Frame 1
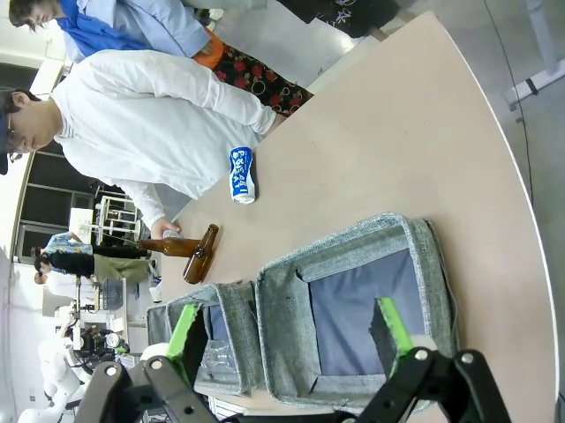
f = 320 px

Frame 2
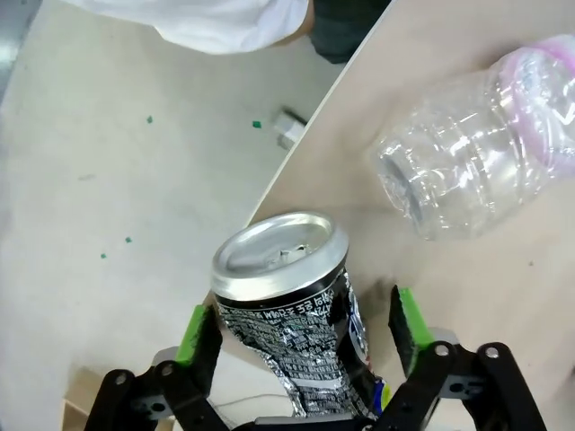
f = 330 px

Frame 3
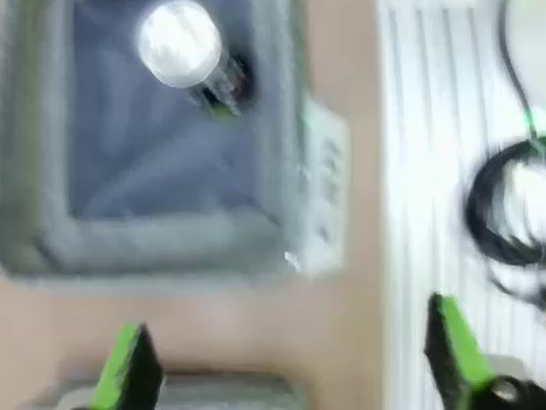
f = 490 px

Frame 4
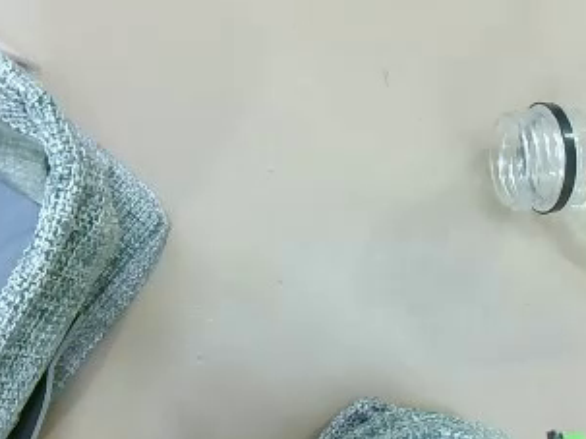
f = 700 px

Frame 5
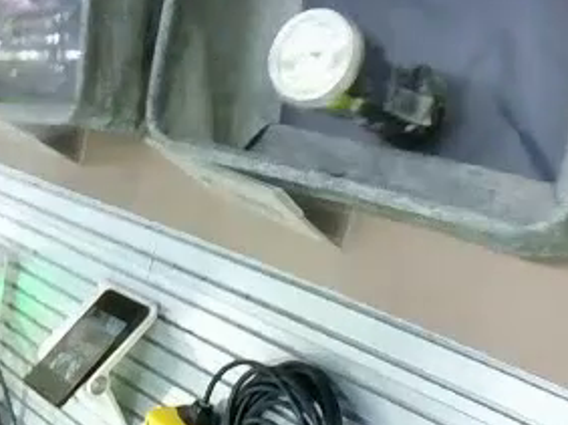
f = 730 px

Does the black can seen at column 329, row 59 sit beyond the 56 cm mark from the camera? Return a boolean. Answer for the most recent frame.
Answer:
False
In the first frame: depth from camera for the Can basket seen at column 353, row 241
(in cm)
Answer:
It's 41.1 cm away.
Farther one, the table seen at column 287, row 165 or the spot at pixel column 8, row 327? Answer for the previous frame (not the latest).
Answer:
The table seen at column 287, row 165, it's more distant.
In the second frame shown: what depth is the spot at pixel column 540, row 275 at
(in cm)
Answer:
I'd estimate 15.4 cm.
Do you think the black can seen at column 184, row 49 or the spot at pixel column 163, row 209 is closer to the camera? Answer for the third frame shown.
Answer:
Closer: the black can seen at column 184, row 49
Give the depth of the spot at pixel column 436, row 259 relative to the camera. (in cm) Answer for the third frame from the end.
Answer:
Its depth is about 50.3 cm.
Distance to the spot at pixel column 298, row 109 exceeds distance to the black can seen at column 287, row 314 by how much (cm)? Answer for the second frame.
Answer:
Depth difference is 84.9 cm.
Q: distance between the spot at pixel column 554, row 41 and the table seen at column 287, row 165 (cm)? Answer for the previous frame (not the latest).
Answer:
Straight line: 13.9 cm.
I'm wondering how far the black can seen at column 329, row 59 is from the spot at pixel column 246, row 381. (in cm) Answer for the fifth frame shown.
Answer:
Around 39.5 cm.
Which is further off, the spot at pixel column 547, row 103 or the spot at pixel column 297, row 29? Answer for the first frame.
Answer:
The spot at pixel column 297, row 29 sits farther back.
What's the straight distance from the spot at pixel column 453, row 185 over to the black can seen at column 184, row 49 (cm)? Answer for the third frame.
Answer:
The distance is about 34.3 cm.
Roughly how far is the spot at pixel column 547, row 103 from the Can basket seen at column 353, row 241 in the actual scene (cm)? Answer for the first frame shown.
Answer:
Around 125.2 cm.
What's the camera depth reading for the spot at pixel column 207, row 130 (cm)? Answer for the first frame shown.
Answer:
84.0 cm.
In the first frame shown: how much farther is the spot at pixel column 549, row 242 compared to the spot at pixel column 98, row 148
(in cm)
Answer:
Something like 14.3 cm.
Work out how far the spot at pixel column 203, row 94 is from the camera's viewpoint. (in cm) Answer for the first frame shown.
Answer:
Approximately 73.7 cm.
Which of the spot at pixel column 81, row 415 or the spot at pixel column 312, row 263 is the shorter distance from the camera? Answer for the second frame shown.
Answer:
The spot at pixel column 312, row 263.
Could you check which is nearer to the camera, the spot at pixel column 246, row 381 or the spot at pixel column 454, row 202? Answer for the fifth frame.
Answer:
The closer one is the spot at pixel column 454, row 202.
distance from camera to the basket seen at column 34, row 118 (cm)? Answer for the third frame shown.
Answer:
37.2 cm from the camera.
